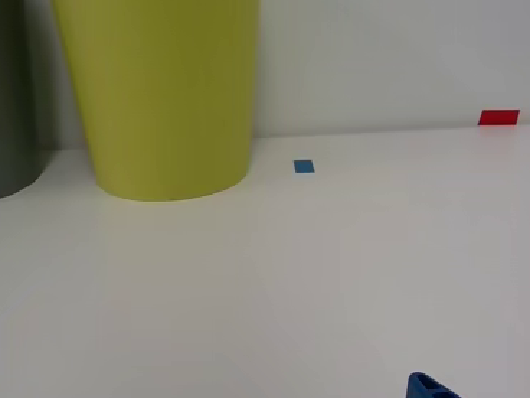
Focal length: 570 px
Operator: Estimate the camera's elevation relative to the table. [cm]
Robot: 20.8
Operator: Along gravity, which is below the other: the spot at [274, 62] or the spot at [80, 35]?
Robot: spot at [274, 62]
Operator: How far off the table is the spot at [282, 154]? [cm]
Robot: 0.0
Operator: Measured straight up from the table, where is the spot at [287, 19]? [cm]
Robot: 13.4
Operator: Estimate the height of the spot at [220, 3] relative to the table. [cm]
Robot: 16.8
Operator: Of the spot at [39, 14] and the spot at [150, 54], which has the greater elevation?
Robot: spot at [39, 14]
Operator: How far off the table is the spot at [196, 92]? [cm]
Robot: 9.9
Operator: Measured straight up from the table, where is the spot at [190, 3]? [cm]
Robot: 17.0
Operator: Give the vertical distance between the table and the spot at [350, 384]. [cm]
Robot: 0.0
